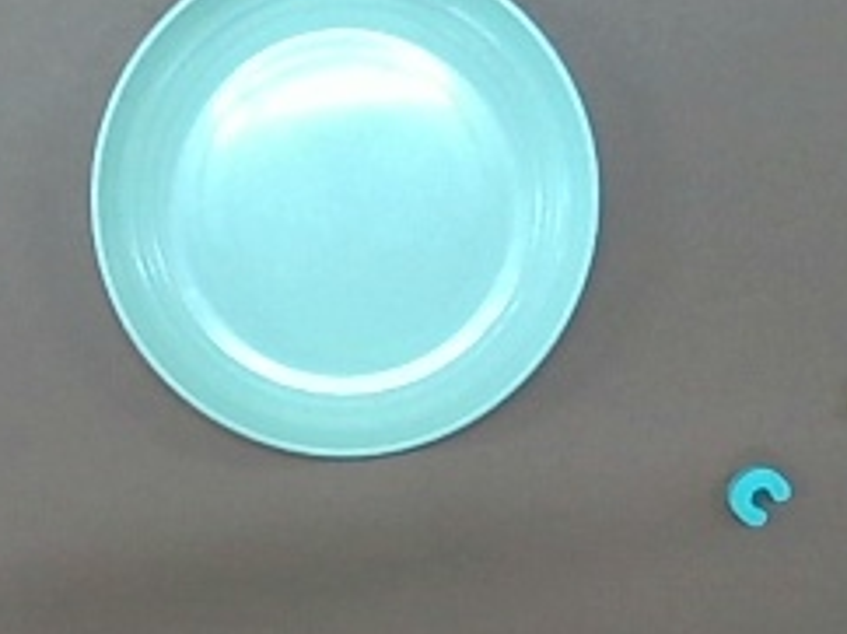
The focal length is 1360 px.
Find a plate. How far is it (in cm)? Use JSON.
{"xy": [348, 180], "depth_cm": 54.2}
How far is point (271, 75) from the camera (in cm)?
53.3
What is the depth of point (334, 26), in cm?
52.7
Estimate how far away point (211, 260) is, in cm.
54.9
